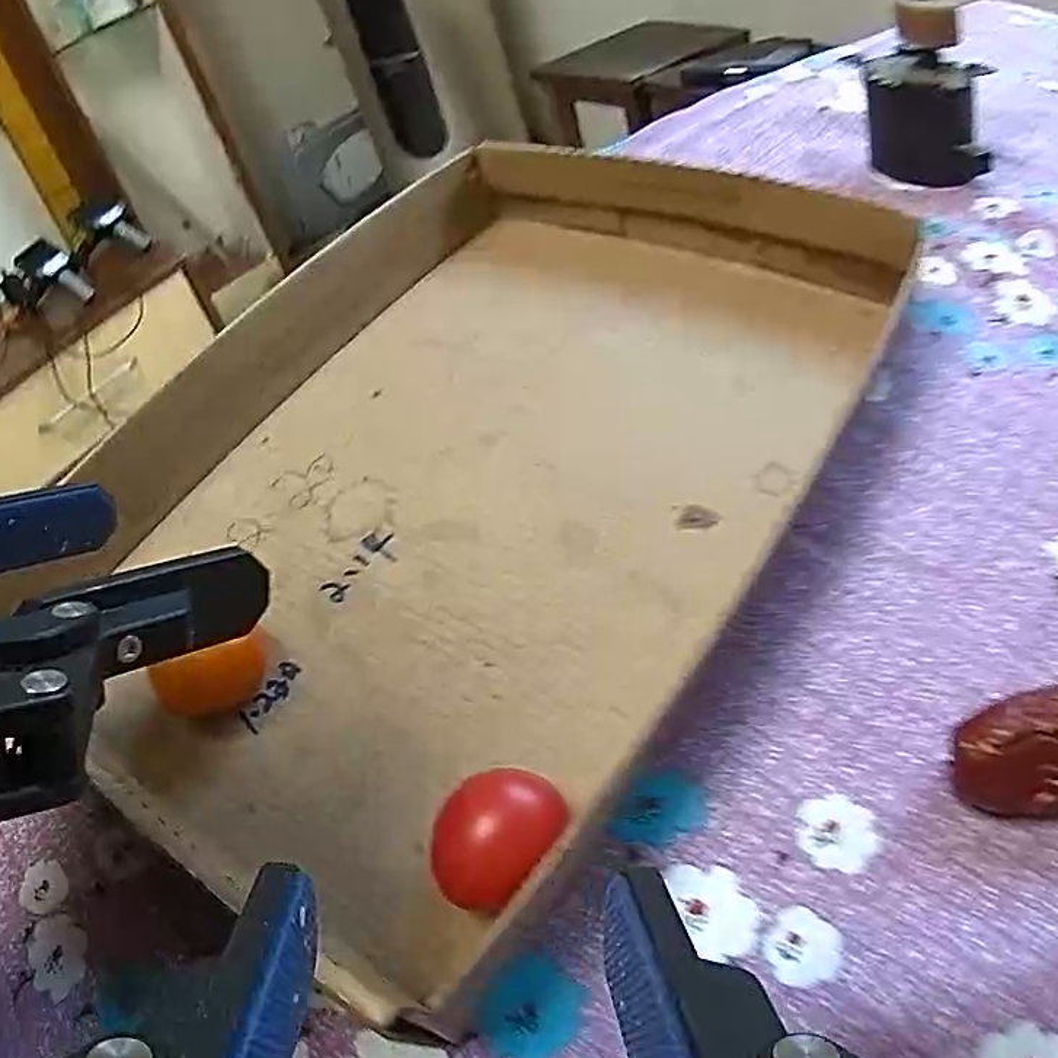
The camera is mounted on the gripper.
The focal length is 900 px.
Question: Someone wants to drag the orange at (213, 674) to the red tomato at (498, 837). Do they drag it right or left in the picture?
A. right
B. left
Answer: A.

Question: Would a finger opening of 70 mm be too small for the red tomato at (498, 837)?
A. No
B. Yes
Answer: A.

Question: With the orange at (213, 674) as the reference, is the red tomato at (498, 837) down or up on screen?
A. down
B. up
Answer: A.

